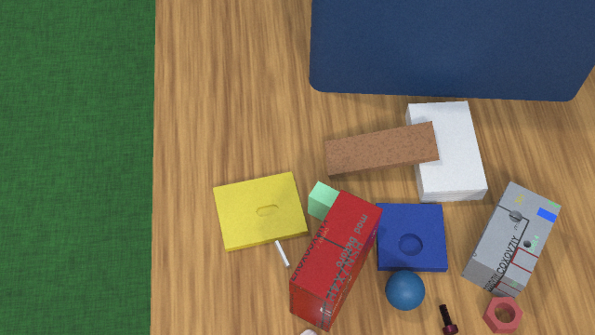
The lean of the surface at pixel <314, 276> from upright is 90°.
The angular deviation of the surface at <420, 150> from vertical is 75°.
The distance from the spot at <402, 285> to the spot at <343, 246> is 8.4 cm.
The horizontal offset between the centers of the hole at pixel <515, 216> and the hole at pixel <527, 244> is 3.1 cm.
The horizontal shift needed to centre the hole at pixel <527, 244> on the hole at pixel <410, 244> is 10.9 cm.
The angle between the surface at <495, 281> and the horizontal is 90°.
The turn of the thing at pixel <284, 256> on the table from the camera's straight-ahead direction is 25°.
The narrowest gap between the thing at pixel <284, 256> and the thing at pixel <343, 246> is 2.2 cm.
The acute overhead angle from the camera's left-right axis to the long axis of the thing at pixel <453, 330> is 78°.
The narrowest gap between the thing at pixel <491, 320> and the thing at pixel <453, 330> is 3.0 cm.
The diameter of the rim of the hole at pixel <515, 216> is 1.4 cm.
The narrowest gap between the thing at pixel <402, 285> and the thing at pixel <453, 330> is 1.9 cm.
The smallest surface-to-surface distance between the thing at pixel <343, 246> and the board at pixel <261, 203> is 2.4 cm.
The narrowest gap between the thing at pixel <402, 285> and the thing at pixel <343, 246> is 3.0 cm.
